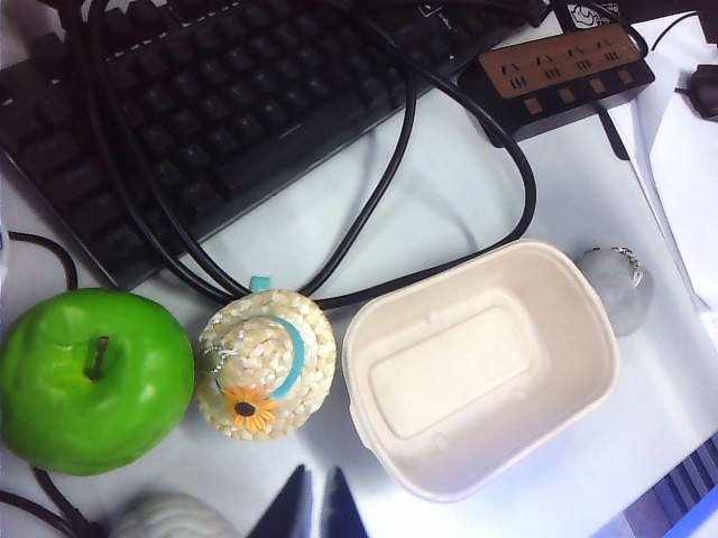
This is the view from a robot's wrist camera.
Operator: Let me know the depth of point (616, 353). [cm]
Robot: The depth is 33.6 cm.
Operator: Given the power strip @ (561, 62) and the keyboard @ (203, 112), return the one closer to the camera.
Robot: Should be the keyboard.
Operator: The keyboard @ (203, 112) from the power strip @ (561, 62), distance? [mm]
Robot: About 314 mm apart.
